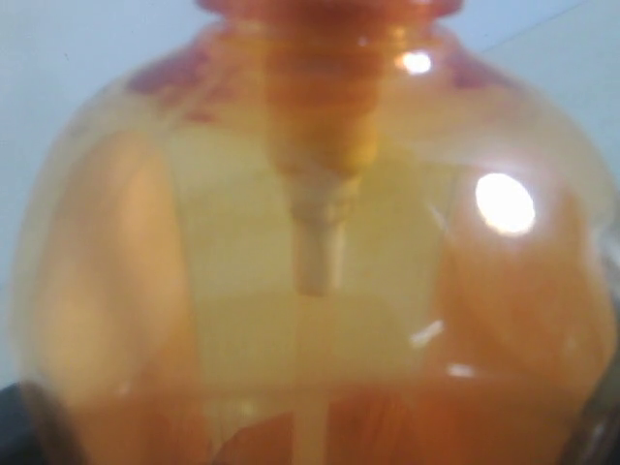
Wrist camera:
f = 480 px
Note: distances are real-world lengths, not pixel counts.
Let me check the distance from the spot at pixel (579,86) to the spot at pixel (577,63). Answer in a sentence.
The direct distance between the spot at pixel (579,86) and the spot at pixel (577,63) works out to 4.3 cm.

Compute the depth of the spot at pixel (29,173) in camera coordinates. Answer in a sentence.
The camera sees the spot at pixel (29,173) at a depth of 46.9 cm.

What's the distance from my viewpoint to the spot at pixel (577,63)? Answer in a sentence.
The spot at pixel (577,63) sits 42.9 cm from the camera.

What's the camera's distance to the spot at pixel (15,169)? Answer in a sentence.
The spot at pixel (15,169) is at a depth of 46.5 cm.

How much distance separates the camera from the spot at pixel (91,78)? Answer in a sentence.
In this image, the depth of the spot at pixel (91,78) is roughly 43.2 cm.

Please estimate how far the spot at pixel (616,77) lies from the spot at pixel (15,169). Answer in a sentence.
Between the spot at pixel (616,77) and the spot at pixel (15,169), the distance is 54.3 cm.

